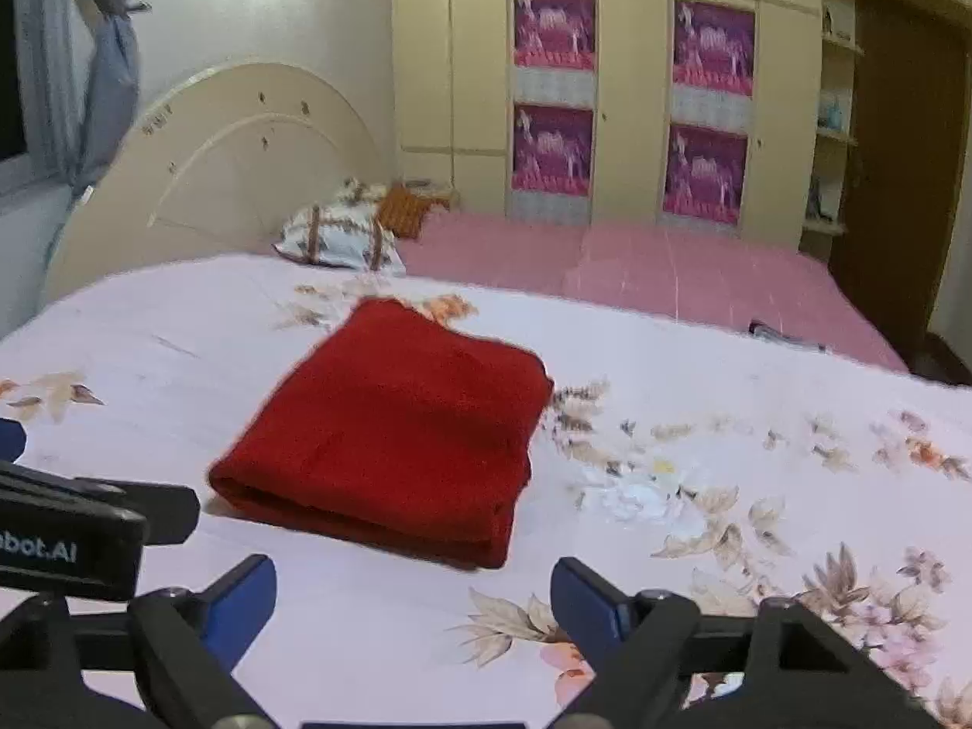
Edge to edge, the folded red garment spans 210mm.
The folded red garment lies at roughly 412mm from the camera.
The scene depth at the pink floral bedsheet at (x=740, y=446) is 457mm.
